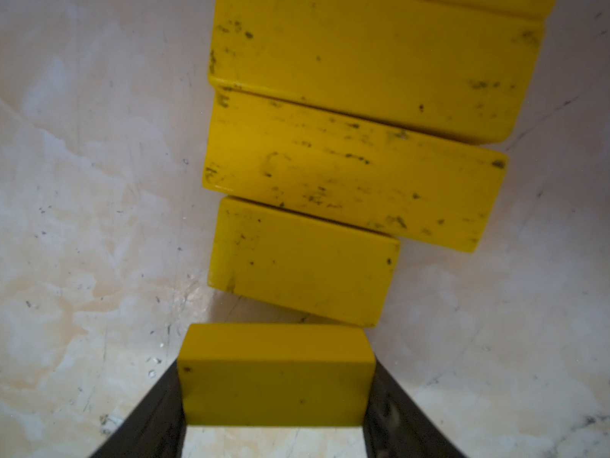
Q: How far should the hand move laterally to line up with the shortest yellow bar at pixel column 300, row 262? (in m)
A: Just about 0.010 meters to the right.
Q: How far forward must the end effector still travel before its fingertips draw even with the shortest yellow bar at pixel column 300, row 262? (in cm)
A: 1.0 centimeters.
